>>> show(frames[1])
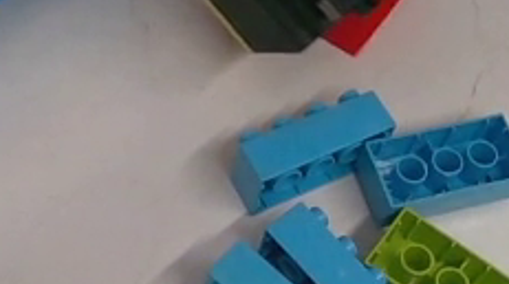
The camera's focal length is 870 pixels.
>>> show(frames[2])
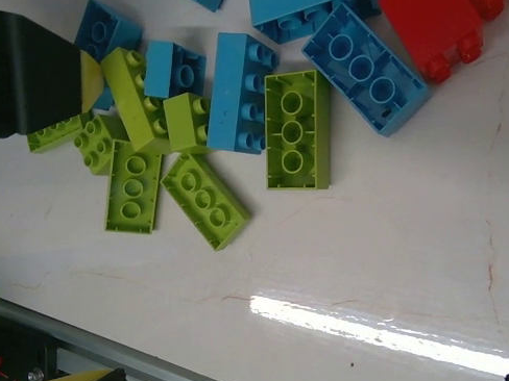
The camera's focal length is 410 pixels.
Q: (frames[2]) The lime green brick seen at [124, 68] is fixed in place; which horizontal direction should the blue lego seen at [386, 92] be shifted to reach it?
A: left
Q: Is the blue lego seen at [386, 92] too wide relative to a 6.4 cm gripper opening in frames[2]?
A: No
